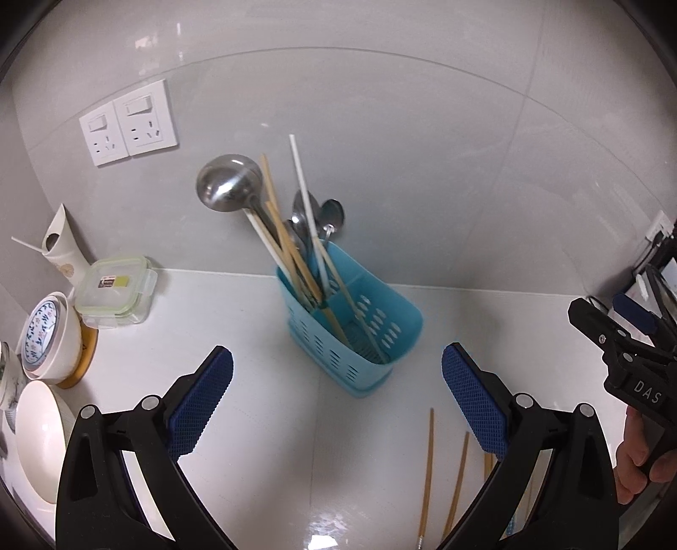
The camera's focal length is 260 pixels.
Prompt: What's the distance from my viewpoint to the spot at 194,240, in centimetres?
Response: 36.8 centimetres

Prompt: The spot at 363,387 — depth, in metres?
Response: 0.295 metres

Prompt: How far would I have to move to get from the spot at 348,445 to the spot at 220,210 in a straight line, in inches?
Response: 11.8 inches

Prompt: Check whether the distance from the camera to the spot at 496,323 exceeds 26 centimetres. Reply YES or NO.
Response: YES

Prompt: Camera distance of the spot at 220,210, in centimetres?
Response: 20.9 centimetres

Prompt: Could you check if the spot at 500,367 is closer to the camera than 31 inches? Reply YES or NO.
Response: YES

